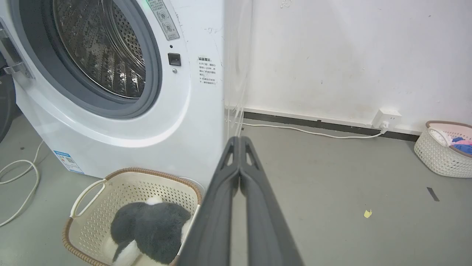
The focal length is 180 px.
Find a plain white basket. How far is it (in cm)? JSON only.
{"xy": [433, 152], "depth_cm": 75.0}
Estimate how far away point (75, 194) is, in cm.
62.3
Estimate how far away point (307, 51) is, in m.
0.750
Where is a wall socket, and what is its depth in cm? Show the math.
Position in the image: (389, 115)
Edges: (374, 117), (399, 121)
Apparent size = √((399 − 374)² + (121 − 117)²) = 25 px
Physical size ≈ 11.4 cm
Distance from the camera = focal length × physical size / apparent size = 180 × 11.4 / 25 = 82.1 cm
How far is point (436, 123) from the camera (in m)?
0.793
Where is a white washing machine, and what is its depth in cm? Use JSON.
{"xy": [127, 67], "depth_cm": 58.6}
